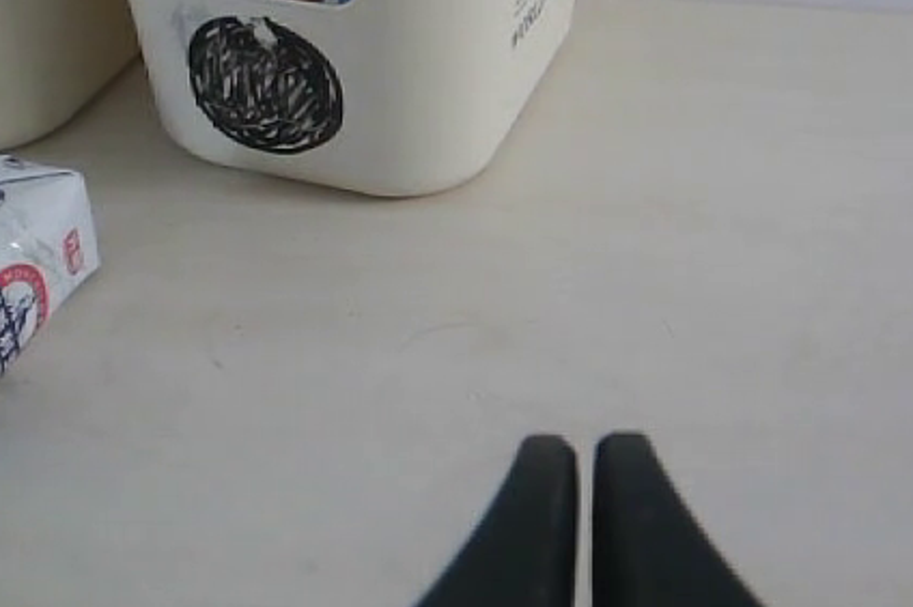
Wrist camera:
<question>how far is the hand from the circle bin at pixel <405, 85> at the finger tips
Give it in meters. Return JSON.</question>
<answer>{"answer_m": 0.324}</answer>
